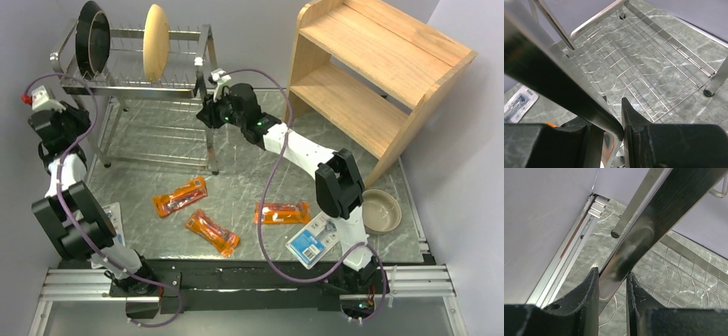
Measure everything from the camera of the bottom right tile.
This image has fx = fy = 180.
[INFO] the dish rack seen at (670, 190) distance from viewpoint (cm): 8.3
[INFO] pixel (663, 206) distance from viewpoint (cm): 8.9
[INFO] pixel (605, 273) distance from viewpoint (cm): 13.2
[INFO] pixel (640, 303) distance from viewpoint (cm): 8.1
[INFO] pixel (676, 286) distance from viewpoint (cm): 45.0
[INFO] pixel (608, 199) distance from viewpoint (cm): 51.2
